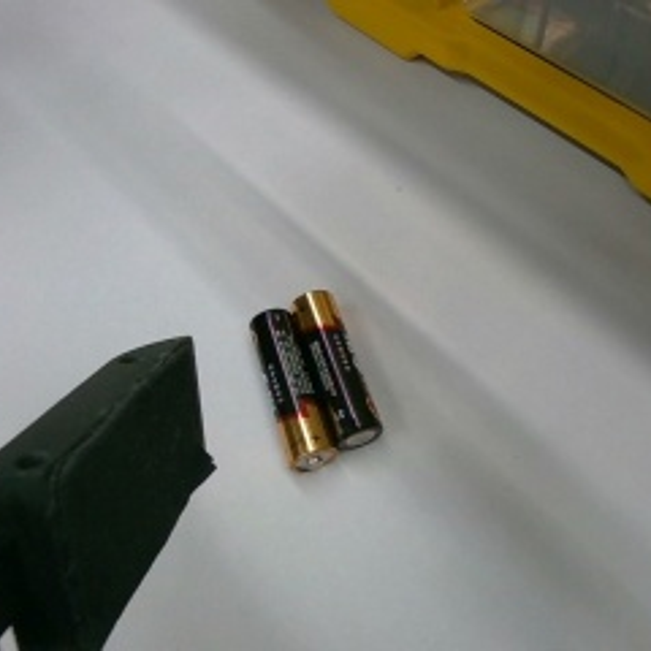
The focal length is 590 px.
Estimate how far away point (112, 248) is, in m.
0.209
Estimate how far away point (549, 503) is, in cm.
16.0
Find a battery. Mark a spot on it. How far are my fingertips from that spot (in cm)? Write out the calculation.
Where the fingertips would meet: pixel (449, 370), depth ≈ 11.2 cm
Battery: pixel (302, 421), depth ≈ 16.2 cm
Ahead = object depth − fingertip depth = 16.2 − 11.2 = 5.0 cm
Right of the fingertips ≈ -3.6 cm
Down from the fingertips ≈ 1.8 cm
Total distance = √(ahead² + right² + down²) = √(5.0² + (-3.6)² + 1.8²) = 6.4 cm
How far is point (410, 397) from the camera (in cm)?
17.7
